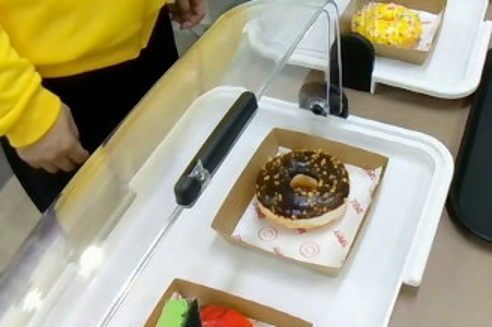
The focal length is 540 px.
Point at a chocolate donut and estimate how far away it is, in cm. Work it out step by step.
Position in the image: (300, 185)
Edge pixels: (257, 189), (348, 189)
Size in the image = 348 − 257 = 91 px
True size ≈ 8.9 cm
Depth = focal length × true size ÷ size in the image = 540 × 8.9 ÷ 91 = 52.8 cm
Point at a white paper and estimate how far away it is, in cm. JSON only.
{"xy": [324, 248], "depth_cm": 50.4}
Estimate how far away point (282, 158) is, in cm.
54.9
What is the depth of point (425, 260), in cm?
47.0
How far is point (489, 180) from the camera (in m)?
0.561
